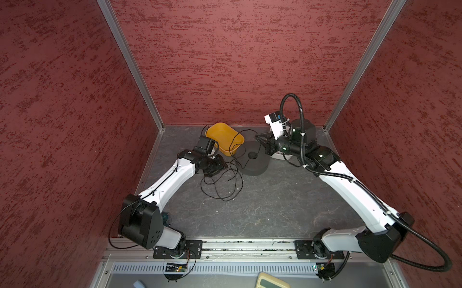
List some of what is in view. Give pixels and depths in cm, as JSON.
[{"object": "beige device at bottom", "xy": [264, 280], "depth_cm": 67.4}]
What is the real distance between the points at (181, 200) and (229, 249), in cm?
33.5
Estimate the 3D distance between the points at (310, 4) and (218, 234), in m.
1.067
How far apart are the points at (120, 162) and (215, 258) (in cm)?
63.3
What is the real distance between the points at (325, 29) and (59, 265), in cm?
135.2
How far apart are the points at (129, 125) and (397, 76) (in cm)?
126.8
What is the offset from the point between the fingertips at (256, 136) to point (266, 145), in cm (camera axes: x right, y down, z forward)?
3.4, 3.5, -4.5
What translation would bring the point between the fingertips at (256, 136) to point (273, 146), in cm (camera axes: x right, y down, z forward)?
5.1, 3.6, -8.2
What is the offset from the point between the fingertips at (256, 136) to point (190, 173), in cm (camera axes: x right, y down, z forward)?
-22.9, 12.5, -11.9
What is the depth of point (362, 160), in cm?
92.6
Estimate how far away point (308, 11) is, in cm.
73.3
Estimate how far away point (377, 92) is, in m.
0.835
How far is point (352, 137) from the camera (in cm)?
101.6
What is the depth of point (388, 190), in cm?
76.8
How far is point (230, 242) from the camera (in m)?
0.793
